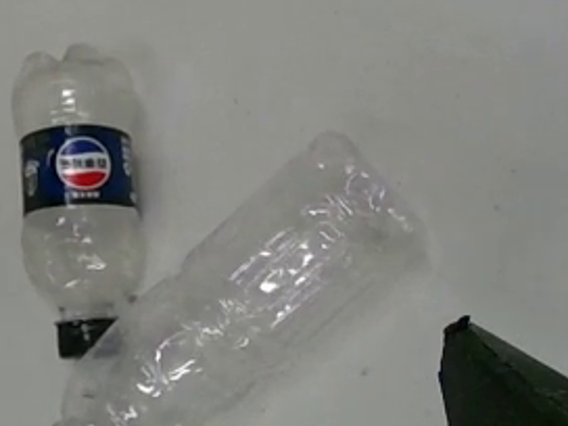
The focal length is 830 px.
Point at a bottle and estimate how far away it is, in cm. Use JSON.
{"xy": [74, 105], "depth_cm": 41.0}
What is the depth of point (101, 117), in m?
0.412
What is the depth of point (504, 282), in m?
0.339
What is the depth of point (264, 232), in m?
0.375
